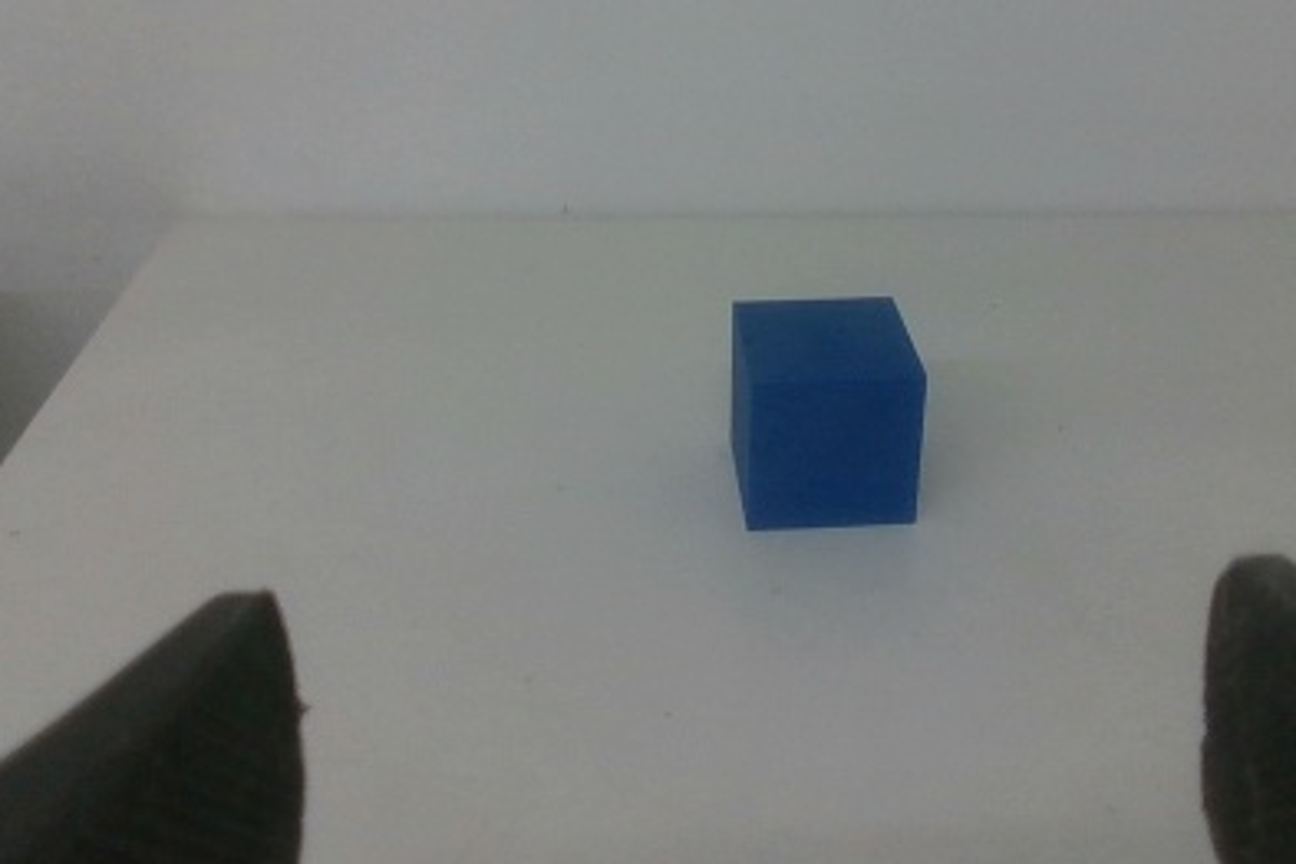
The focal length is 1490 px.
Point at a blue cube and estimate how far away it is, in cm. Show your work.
Position in the image: (822, 410)
Endpoints: (829, 301), (829, 525)
Size in the image = 525 − 301 = 224 px
Actual size ≈ 6.7 cm
Depth = focal length × actual size ÷ size in the image = 1490 × 6.7 ÷ 224 = 44.6 cm
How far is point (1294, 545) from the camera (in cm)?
43.0
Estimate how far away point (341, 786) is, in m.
0.345
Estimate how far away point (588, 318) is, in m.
0.565
